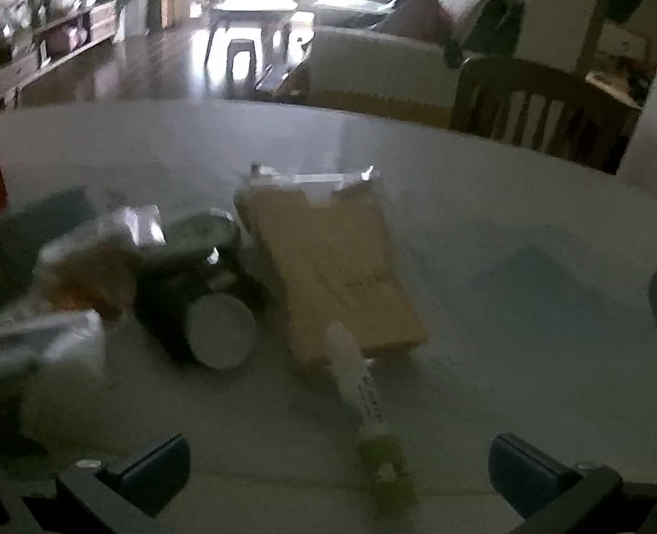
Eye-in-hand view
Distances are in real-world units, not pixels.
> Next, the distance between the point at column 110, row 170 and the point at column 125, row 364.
24.1 cm
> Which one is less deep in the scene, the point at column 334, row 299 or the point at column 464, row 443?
The point at column 464, row 443
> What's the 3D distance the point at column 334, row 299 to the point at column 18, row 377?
16.8 cm
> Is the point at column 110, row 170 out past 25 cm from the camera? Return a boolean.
True
